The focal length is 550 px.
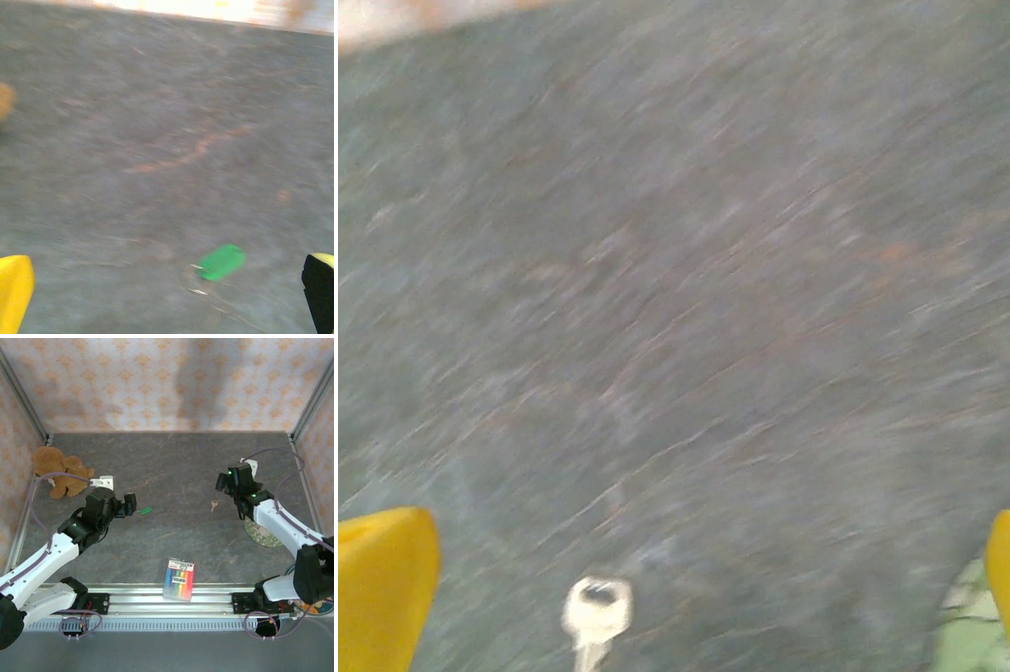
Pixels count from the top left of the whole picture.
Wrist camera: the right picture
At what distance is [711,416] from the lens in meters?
0.248

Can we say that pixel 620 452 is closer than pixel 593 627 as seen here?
No

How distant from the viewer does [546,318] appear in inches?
11.07

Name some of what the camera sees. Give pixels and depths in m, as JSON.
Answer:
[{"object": "silvery key", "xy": [595, 610], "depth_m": 0.223}]

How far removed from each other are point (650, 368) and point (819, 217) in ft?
0.387

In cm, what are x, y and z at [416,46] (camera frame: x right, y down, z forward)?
(-17.7, -19.9, 38.5)

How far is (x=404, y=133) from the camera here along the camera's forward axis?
35.2 cm

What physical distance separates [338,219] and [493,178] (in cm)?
9.3

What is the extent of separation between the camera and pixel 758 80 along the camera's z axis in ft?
1.075

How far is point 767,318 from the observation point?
26.3 cm

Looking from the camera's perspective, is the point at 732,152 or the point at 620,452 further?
the point at 732,152

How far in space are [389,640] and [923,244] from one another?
264 millimetres

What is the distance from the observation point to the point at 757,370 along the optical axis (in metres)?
0.253

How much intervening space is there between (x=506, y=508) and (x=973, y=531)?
196 millimetres

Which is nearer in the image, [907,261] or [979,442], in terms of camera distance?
[979,442]

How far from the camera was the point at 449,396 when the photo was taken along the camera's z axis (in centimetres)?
27.2

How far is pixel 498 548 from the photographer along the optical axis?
23.9 centimetres

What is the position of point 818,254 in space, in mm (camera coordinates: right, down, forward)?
(73, -42, 273)
